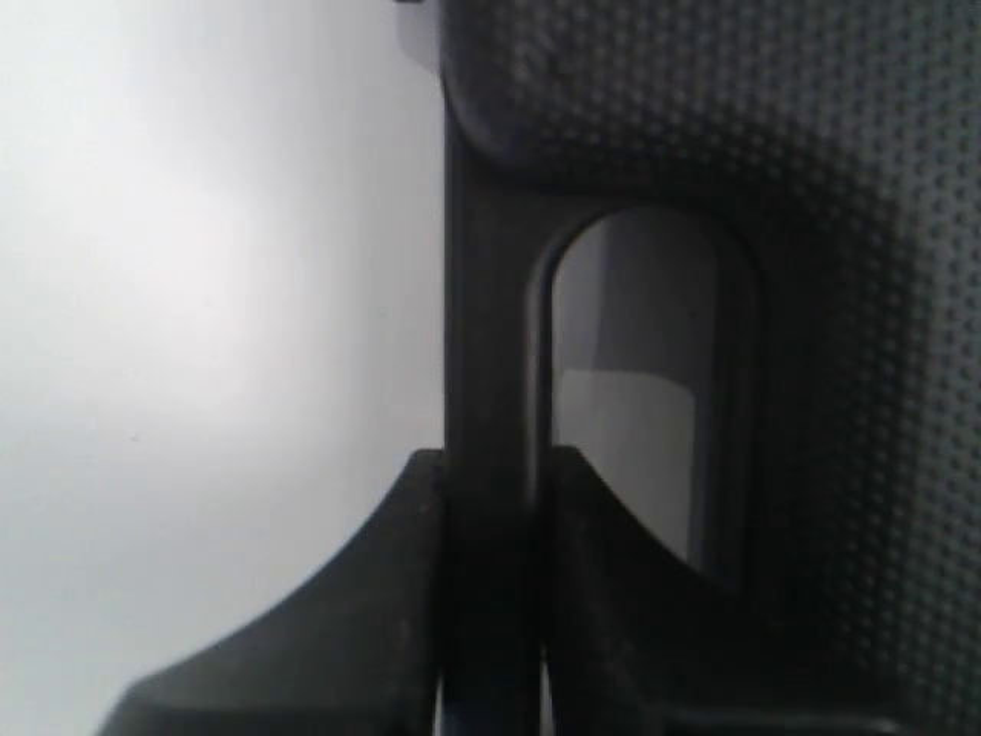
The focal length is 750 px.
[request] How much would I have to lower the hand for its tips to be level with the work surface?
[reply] 2.1 centimetres
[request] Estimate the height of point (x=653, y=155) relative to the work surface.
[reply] 4.5 centimetres
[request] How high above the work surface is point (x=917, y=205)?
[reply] 5.1 centimetres
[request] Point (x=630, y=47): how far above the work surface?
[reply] 4.5 centimetres
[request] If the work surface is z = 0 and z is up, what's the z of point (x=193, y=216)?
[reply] 0.0 centimetres
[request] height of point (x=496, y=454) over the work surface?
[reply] 3.7 centimetres
